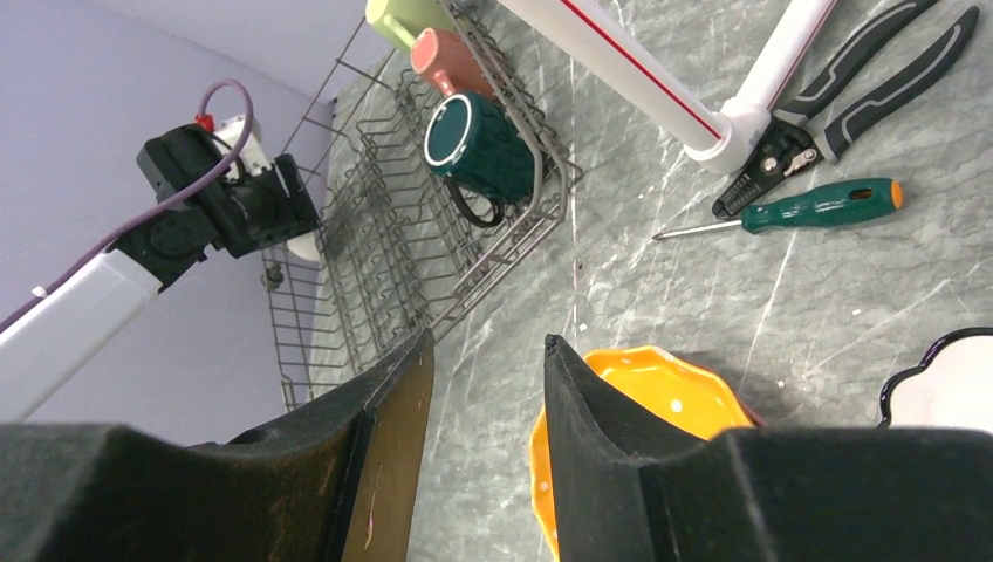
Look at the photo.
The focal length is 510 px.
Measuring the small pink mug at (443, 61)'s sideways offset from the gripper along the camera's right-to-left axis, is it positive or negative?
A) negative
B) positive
B)
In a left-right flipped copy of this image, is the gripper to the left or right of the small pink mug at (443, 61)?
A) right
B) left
B)
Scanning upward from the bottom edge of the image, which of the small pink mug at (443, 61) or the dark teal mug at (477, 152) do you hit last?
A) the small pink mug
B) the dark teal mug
A)
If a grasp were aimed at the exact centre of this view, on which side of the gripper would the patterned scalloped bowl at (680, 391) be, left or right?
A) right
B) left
A)
